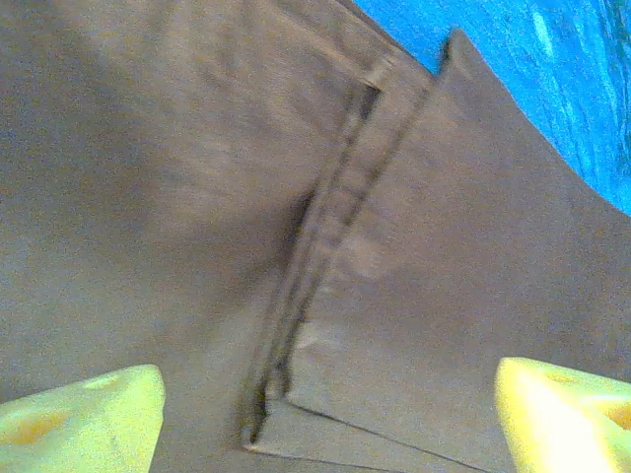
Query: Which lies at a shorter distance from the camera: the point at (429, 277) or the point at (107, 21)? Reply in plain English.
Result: the point at (107, 21)
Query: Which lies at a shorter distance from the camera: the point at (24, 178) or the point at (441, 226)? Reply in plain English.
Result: the point at (24, 178)
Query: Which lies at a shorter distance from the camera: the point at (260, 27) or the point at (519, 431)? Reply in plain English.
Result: the point at (519, 431)
